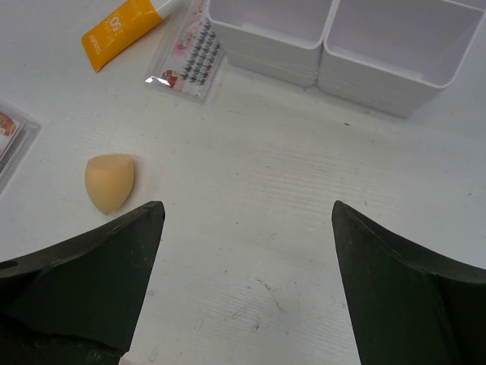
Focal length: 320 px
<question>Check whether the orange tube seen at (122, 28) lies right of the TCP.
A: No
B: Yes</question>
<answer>A: No</answer>
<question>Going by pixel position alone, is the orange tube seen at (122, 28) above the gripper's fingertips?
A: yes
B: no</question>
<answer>A: yes</answer>
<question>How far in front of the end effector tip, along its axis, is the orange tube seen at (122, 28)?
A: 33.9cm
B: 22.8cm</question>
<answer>B: 22.8cm</answer>
